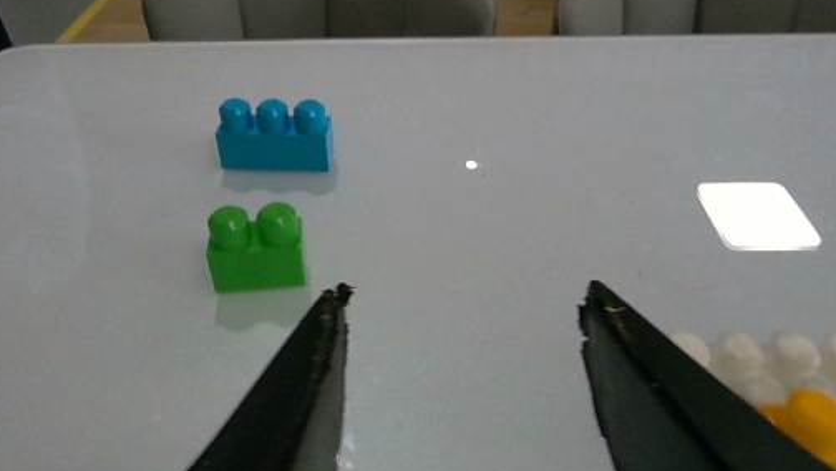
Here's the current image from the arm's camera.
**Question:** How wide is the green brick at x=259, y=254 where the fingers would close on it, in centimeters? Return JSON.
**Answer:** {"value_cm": 6}

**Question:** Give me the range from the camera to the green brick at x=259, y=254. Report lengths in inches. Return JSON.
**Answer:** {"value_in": 17}

